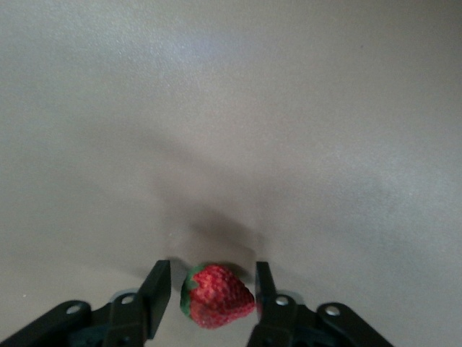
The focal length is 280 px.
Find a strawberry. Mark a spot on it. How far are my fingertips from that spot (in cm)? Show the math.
Where the fingertips would meet: at (214, 276), depth: about 16.4 cm
Strawberry: at (215, 298), depth: about 14.1 cm
Ahead = object depth - fingertip depth = 14.1 - 16.4 = -2.3 cm
Right of the fingertips: about 0.2 cm
Down from the fingertips: about 0.3 cm
Total distance = sqrt(ahead^2 + right^2 + down^2) = sqrt((-2.3)^2 + 0.2^2 + 0.3^2) = 2.3 cm
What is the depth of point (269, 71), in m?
0.14
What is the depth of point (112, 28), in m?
0.14
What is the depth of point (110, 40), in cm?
14.0
